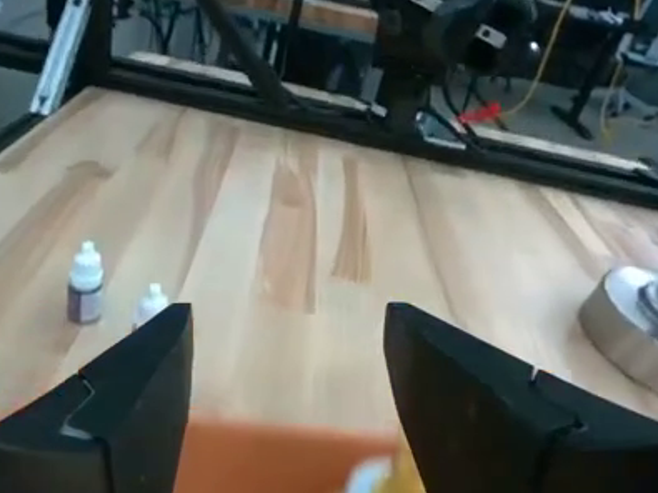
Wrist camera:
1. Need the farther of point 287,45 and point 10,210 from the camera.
point 287,45
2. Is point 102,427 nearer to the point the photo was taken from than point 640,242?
Yes
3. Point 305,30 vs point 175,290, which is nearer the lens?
point 175,290
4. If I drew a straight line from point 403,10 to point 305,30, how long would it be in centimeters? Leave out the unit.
116.7
